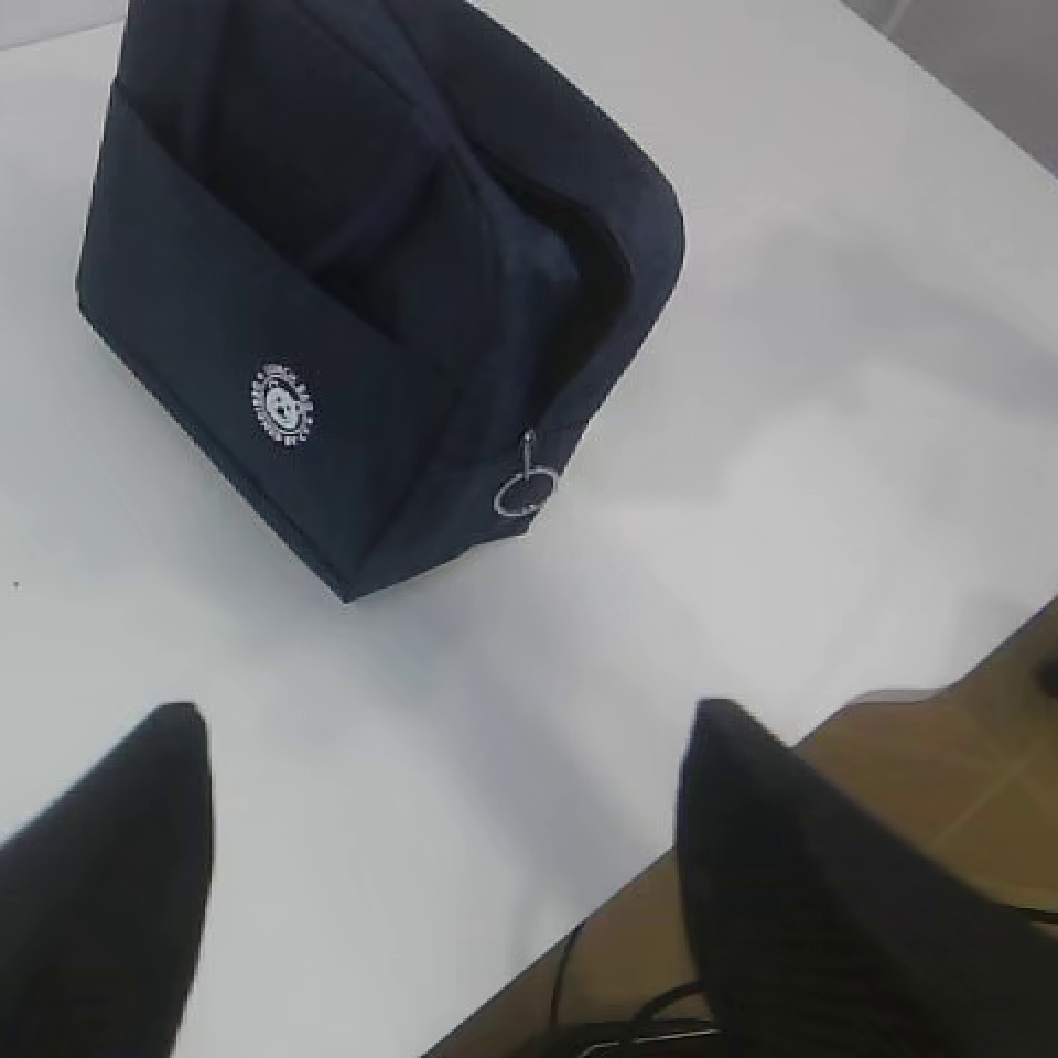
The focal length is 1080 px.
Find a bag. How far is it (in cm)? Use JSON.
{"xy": [380, 254], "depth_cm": 37.9}
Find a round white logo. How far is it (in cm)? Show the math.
Location: (283, 402)
Endpoints: (255, 377), (310, 432)
Size in the image = √((310 − 255)² + (432 − 377)²) = 78 px
Real size ≈ 3.2 cm
Depth = focal length × real size ÷ size in the image = 1080 × 3.2 ÷ 78 = 44.3 cm
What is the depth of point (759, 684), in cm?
50.0
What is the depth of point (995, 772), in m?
1.371
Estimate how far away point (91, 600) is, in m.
0.460
